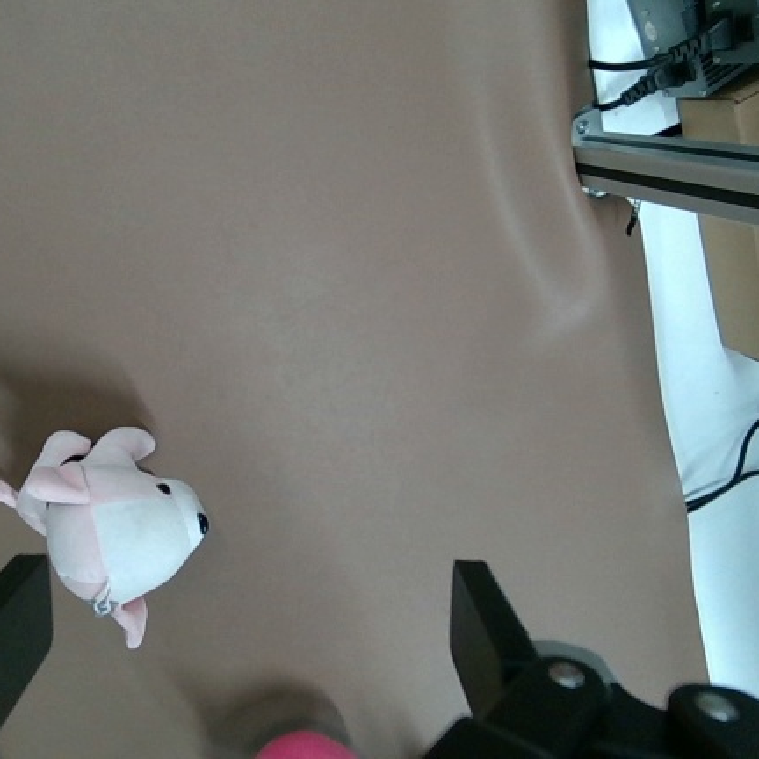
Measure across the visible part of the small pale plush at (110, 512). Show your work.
Real span ≈ 13.8 cm
Edge pixels: (48, 441), (168, 579)
Apparent span = sqrt((168 - 48)^2 + (579 - 441)^2) = 183 px
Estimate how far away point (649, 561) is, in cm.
74.7
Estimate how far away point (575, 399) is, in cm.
64.0
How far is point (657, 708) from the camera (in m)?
0.105
